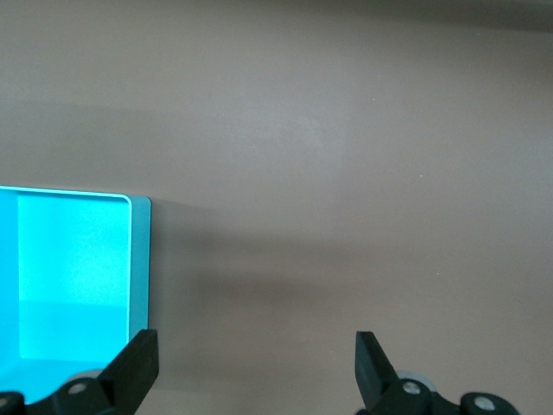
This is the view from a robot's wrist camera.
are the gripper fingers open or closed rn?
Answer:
Open, spread apart
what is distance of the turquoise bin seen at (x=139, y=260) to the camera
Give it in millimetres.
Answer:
513 millimeters
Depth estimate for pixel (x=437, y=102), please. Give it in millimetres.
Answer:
551 millimeters
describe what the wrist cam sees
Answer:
A bright blue, straight-sided container sits at the left edge, partly cut off, on a plain grey-brown surface. Two black gripper fingers poke in from the bottom of the frame. The rest of the surface is bare apart from soft shadows and faint reflections.
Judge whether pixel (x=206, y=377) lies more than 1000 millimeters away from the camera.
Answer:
no
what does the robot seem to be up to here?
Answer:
Unclear, maybe reaching for or placing into the container
